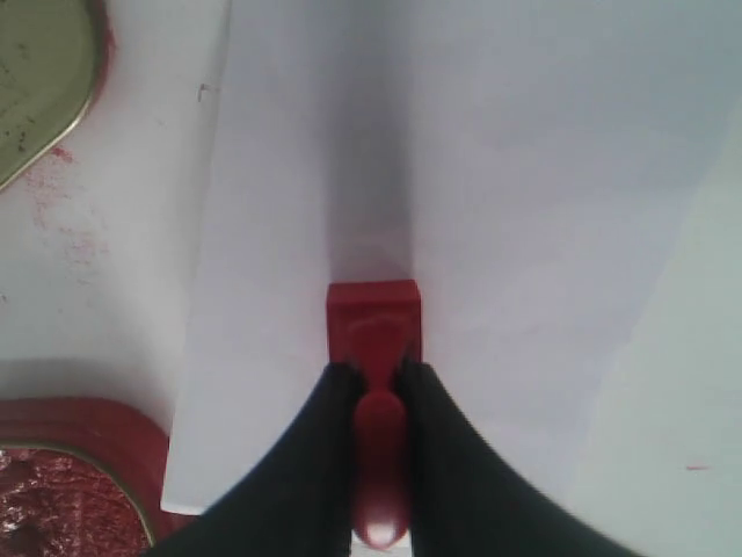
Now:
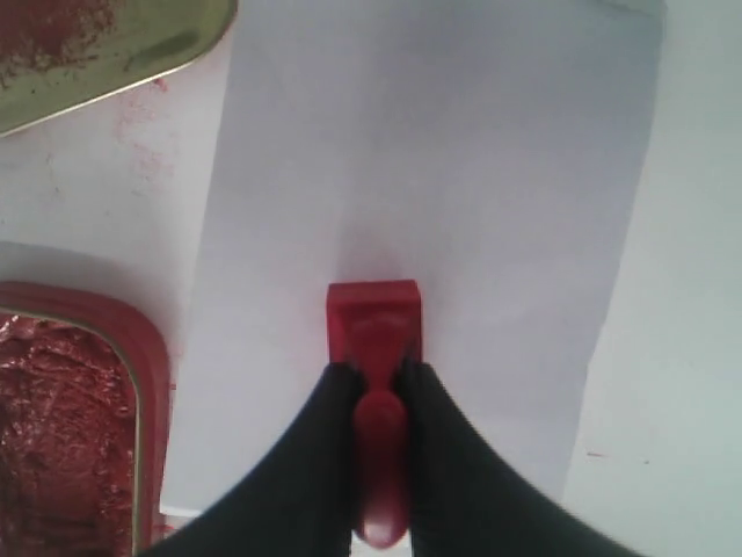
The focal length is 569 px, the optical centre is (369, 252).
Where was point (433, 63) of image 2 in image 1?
[362, 34]
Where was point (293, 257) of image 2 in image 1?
[272, 312]
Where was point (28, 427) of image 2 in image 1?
[66, 541]
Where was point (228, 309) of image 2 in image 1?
[221, 384]
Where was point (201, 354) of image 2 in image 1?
[209, 437]
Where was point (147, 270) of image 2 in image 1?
[122, 362]
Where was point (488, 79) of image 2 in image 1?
[440, 34]
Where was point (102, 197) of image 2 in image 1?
[50, 295]
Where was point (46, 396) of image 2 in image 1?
[72, 508]
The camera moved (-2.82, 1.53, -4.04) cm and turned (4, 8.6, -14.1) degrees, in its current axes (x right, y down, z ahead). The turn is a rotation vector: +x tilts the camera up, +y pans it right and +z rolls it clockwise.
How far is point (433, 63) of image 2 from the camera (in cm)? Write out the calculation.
Same point in image 1: (362, 34)
Lens distortion: small
Corrected for the turn = (362, 34) rotated by (-4, -8.6, 14.1) degrees = (326, 71)
Disparity in x = 326 - 433 = -107 px
Pixels from centre = 326 - 369 = -43 px
Depth = (focal length * move right - pixels from centre * move ahead) / disparity = (569 * (-2.82) - (-43) * (-4.04)) / (-107) = (-1604.58 - 173.72) / (-107) = -1778.3 / (-107) = 16.6 cm
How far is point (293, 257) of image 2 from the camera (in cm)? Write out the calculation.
Same point in image 1: (272, 312)
Lens distortion: small
Corrected for the turn = (272, 312) rotated by (-4, -8.6, 14.1) degrees = (163, 318)
Disparity in x = 163 - 293 = -130 px
Pixels from centre = 163 - 369 = -206 px
Depth = (focal length * move right - pixels from centre * move ahead) / disparity = (569 * (-2.82) - (-206) * (-4.04)) / (-130) = (-1604.58 - 832.24) / (-130) = -2436.82 / (-130) = 18.7 cm
